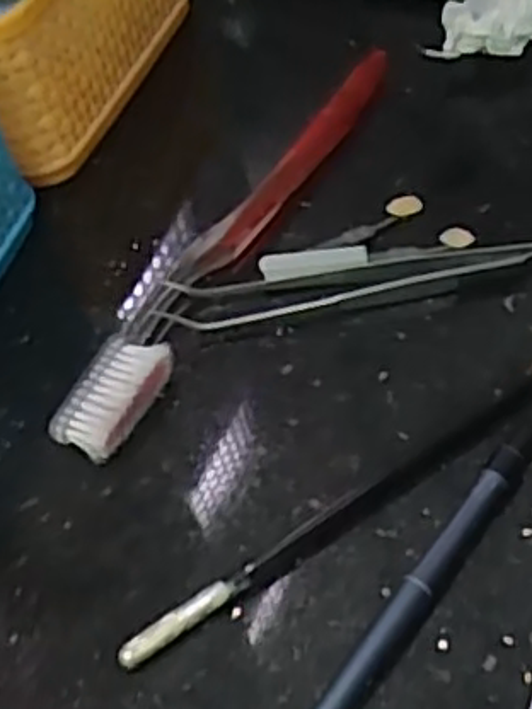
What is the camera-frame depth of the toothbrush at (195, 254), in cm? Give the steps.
Edges: (374, 49), (83, 454)
Actual span across the view ≈ 15.9 cm
Apparent span = √((374 - 83)² + (454 - 49)²) = 499 px
Focal length ≈ 1000 px
Distance from the camera = focal length × actual span / apparent span = 1000 × 15.9 / 499 = 31.9 cm
